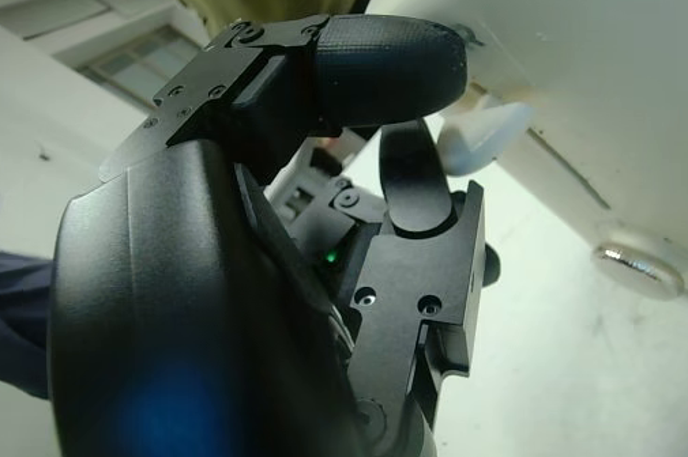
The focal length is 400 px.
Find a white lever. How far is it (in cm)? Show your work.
Pixel: (487, 132)
Opposite edges: (477, 109), (494, 160)
Span in the image = √((494 - 477)² + (160 - 109)²) = 54 px
Real span ≈ 1.3 cm
Depth = focal length × real span / span in the image = 400 × 1.3 / 54 = 9.6 cm
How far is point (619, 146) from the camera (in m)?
0.103
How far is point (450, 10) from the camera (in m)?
0.080
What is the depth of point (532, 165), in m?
0.140
